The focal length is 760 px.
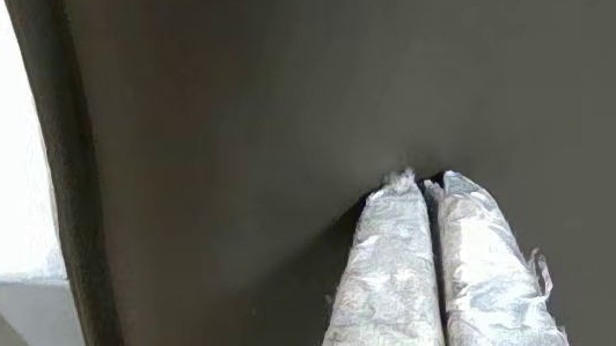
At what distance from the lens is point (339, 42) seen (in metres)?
0.125

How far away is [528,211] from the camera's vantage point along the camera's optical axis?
0.165m

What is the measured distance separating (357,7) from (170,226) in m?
0.052

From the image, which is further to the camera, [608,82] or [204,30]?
[608,82]

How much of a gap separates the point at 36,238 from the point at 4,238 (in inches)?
1.64

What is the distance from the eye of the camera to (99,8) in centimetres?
10.7

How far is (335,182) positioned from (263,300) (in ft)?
0.108

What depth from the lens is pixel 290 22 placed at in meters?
0.120

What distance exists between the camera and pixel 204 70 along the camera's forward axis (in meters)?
0.120

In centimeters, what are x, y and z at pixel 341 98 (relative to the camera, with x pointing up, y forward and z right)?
(1.3, 13.2, 0.6)

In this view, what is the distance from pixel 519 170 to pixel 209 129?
0.221 ft

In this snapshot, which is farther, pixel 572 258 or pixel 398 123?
pixel 572 258

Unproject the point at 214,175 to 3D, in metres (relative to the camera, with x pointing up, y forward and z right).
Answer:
(-0.001, 0.134, -0.016)

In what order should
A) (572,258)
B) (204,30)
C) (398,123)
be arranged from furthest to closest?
(572,258) → (398,123) → (204,30)

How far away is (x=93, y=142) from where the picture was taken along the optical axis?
121 millimetres

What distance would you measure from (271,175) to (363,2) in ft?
0.117

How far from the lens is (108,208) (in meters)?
0.134

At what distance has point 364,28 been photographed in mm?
124

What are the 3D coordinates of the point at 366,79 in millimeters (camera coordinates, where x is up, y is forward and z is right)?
(16, 131, 10)

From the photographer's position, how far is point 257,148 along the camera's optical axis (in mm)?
133

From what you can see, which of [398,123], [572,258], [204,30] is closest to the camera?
[204,30]

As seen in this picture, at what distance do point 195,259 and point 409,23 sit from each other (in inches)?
2.37
